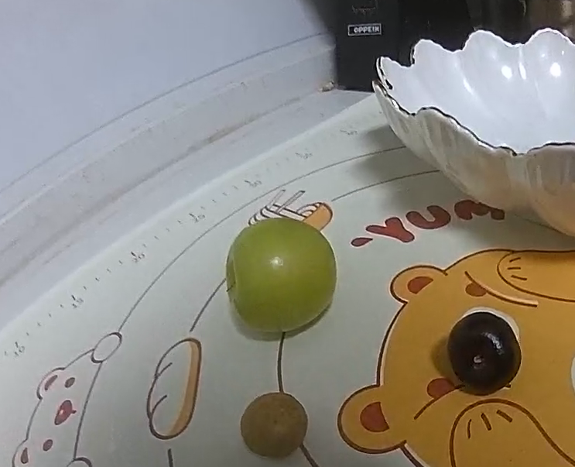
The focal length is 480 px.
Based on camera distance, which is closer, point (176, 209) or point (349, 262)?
point (349, 262)

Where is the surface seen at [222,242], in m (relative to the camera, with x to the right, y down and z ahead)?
(-0.040, 0.005, 0.291)

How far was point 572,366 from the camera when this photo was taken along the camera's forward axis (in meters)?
0.151

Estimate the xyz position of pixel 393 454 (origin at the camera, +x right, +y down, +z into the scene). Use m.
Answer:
(0.034, 0.073, 0.142)

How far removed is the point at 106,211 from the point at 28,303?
0.113 metres

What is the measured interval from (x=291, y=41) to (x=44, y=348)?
40.4 centimetres

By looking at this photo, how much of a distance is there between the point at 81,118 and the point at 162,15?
11.9 cm

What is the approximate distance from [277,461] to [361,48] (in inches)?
16.99

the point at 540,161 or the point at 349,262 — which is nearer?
the point at 540,161

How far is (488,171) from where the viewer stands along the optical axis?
7.49 inches

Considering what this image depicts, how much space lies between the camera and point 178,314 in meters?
0.241

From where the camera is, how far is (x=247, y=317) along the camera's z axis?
19.2cm

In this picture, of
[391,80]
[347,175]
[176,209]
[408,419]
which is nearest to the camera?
[408,419]

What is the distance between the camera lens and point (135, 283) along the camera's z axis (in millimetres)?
281

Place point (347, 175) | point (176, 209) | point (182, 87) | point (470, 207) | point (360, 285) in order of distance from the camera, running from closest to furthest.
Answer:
point (360, 285)
point (470, 207)
point (347, 175)
point (176, 209)
point (182, 87)

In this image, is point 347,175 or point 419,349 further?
point 347,175

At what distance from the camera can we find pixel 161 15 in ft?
1.345

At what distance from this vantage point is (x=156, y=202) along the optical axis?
37.6 cm

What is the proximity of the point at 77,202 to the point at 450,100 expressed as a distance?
0.313 metres

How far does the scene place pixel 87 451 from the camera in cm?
18.1

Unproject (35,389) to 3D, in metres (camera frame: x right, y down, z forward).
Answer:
(-0.143, 0.074, 0.228)

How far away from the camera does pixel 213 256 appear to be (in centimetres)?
28.0

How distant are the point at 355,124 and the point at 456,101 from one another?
10.3 centimetres
